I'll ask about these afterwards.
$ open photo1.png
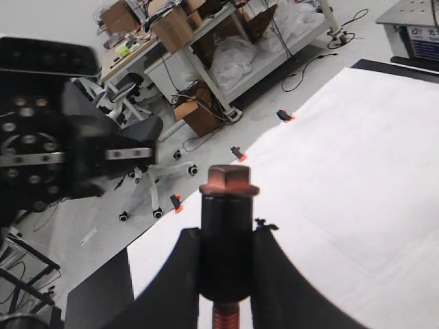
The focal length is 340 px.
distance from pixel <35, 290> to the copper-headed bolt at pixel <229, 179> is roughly 2.57 m
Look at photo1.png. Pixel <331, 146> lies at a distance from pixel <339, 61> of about 1.68 m.
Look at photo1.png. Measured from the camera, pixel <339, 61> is 2.07 m away.
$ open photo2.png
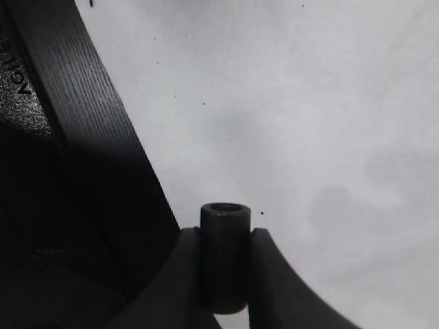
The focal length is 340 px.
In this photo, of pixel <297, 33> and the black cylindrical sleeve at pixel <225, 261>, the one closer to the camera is the black cylindrical sleeve at pixel <225, 261>.
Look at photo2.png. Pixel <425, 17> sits 0.26 m from the camera.
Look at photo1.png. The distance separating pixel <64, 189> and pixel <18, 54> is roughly 0.10 m.
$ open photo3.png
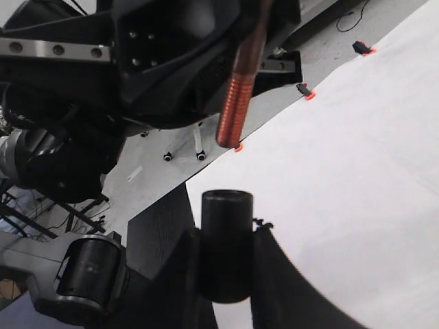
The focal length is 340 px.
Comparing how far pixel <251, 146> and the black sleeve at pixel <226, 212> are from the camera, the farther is pixel <251, 146>.
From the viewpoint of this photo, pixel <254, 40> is 0.11 m away.
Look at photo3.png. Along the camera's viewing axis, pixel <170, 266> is 0.09 m out.
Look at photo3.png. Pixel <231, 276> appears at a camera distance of 0.10 m.
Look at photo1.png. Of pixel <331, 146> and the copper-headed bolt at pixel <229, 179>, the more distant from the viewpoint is pixel <331, 146>.
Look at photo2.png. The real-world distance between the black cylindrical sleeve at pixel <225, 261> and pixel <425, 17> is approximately 0.25 m.
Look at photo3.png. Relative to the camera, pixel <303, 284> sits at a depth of 0.08 m.
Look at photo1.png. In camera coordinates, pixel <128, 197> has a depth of 2.49 m.
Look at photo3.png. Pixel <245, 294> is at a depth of 0.10 m.
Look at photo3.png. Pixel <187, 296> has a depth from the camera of 0.08 m.
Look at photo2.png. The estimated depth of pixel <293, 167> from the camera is 0.28 m.
